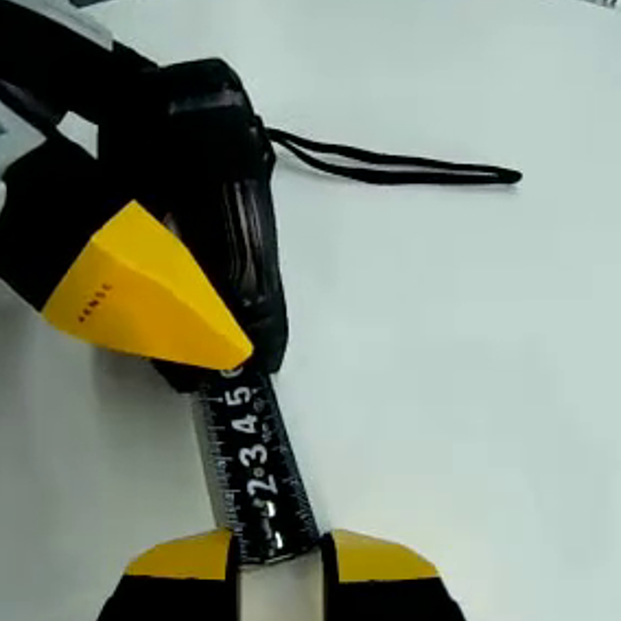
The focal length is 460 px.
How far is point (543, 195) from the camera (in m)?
0.205
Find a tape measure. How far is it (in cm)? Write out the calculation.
Position in the image: (250, 464)
Endpoints: (209, 480), (295, 453)
Size in pixels = √((295 - 209)² + (480 - 453)²) = 90 px
True size ≈ 2.5 cm
Depth = focal length · true size / size in pixels = 460 · 2.5 / 90 = 12.8 cm
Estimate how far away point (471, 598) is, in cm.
11.0
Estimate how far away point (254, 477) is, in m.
0.119
